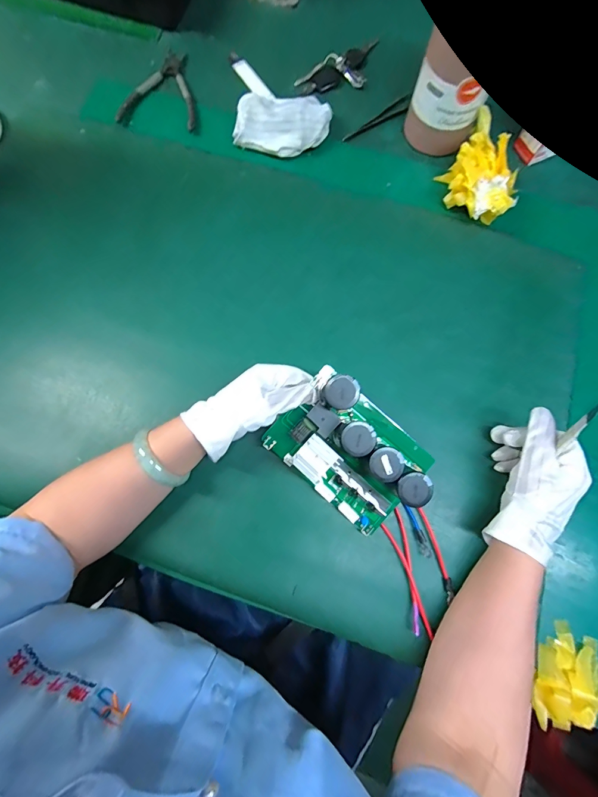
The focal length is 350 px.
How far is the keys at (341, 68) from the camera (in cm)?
51.3
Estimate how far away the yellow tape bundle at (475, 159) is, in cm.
45.3
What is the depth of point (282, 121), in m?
0.465
